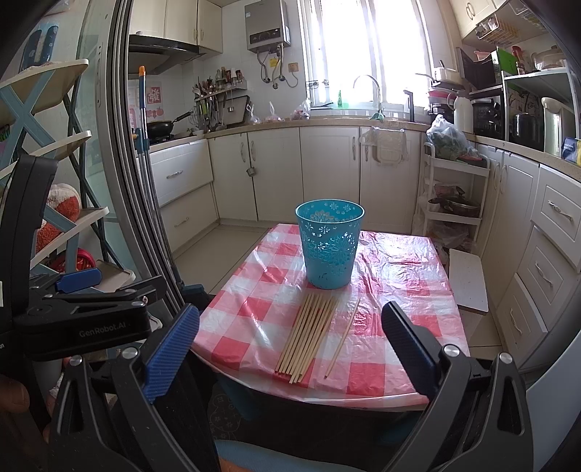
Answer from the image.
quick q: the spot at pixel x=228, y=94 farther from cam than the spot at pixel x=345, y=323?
yes
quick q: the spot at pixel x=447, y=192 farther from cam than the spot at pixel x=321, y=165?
no
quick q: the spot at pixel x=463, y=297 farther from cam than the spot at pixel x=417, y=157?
no
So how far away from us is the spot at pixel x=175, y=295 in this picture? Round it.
62 cm
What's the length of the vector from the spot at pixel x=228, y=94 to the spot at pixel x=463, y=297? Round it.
222 cm
